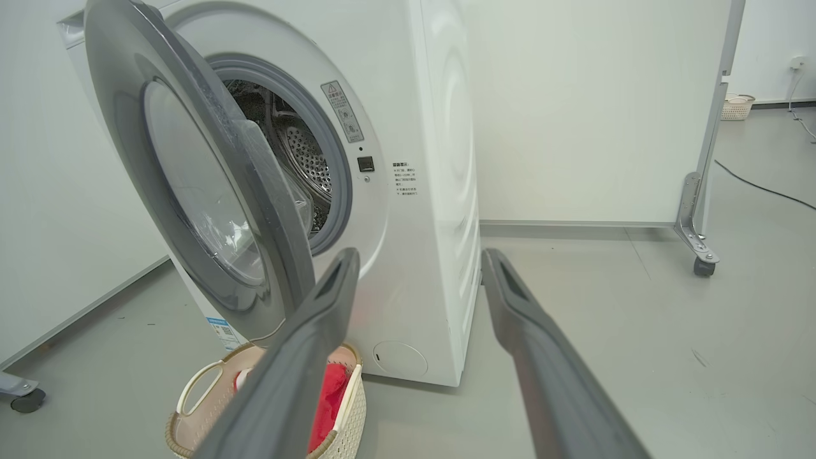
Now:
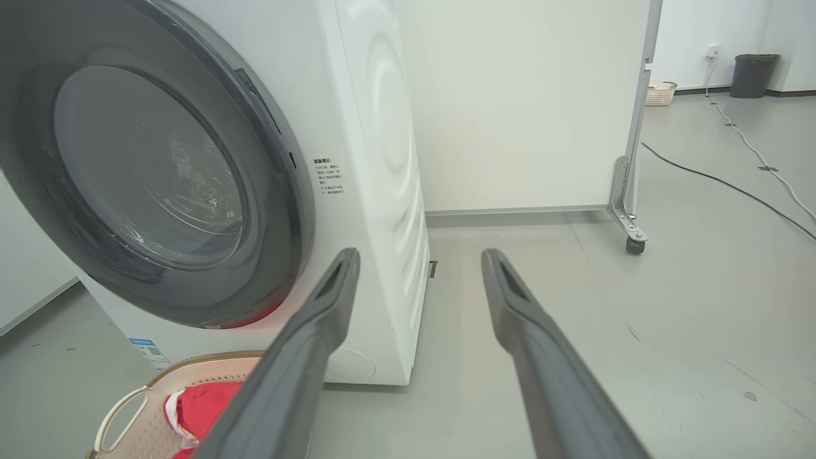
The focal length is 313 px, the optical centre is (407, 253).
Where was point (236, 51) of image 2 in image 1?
[334, 66]
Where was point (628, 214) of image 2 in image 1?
[697, 234]
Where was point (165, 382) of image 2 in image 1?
[237, 359]
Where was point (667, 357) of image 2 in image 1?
[736, 386]
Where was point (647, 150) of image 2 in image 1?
[719, 167]
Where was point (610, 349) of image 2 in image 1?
[672, 371]
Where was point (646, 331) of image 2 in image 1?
[713, 356]
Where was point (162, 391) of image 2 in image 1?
[234, 367]
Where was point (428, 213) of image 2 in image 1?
[483, 221]
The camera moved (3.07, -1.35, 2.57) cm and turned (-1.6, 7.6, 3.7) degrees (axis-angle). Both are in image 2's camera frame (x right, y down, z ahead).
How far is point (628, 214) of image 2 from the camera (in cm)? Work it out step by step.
Match in image 1: (697, 234)
Lens distortion: too large to triangulate
Depth ≈ 93.7 cm
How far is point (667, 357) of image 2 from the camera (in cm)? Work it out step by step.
Match in image 1: (736, 386)
Lens distortion: too large to triangulate
Depth ≈ 57.1 cm
